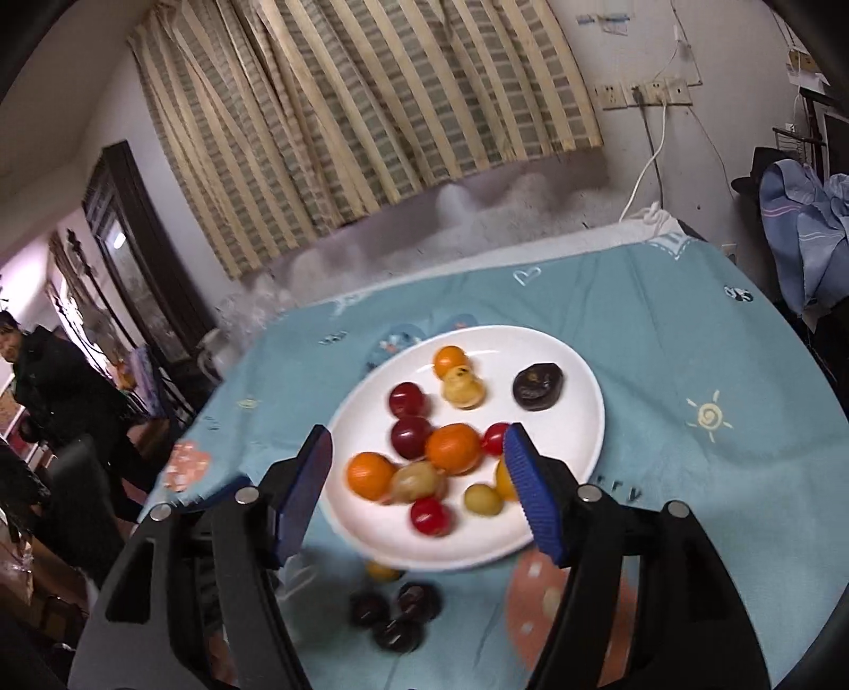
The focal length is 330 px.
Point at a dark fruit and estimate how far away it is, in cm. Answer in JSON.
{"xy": [537, 391], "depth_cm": 26.3}
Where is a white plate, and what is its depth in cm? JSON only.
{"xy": [579, 425], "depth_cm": 23.1}
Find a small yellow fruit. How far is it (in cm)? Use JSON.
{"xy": [382, 572], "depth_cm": 19.6}
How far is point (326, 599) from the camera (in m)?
0.200
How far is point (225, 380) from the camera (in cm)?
59.7
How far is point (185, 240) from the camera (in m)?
1.233
